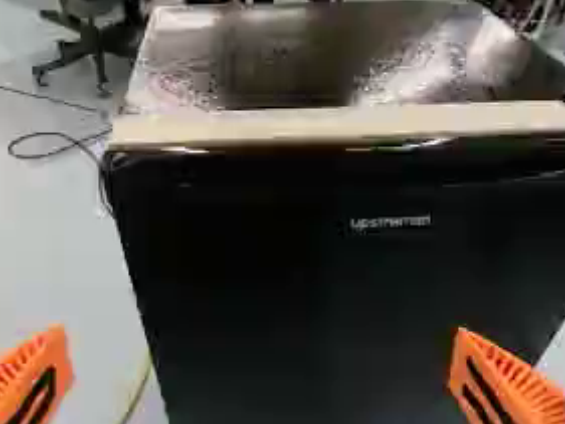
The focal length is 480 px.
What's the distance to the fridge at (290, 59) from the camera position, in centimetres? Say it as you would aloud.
fifty-four centimetres
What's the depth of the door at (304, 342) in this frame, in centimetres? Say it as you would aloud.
fifty-two centimetres
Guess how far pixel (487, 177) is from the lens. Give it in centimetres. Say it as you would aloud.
forty-one centimetres
